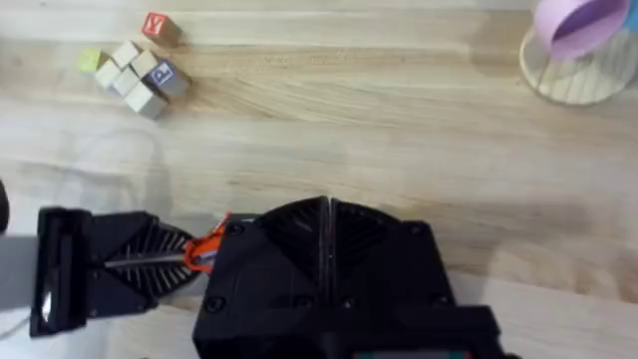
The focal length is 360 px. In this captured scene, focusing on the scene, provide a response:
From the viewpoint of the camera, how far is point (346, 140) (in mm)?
396

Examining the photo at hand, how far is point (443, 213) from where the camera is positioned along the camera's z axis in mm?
358

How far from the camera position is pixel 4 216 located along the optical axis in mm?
300

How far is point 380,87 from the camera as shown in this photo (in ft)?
1.31

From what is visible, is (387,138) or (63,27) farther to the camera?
(63,27)

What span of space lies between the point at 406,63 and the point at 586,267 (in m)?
0.26

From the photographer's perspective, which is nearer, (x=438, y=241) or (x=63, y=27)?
(x=438, y=241)

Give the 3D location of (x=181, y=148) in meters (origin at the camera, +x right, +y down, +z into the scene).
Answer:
(-0.172, -0.032, 0.442)

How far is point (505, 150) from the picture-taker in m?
0.36

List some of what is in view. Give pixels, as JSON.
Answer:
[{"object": "pale wire stand", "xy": [575, 83]}]

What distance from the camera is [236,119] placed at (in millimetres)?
433

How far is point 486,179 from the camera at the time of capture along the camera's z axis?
1.166 feet

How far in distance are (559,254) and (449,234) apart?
9.6cm

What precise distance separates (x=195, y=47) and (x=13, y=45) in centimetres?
31.3

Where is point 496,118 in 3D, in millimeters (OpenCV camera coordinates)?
(173, -57, 364)

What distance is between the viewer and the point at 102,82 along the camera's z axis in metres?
0.45

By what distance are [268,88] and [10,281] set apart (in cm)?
29.4

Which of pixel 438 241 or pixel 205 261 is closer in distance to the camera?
pixel 205 261
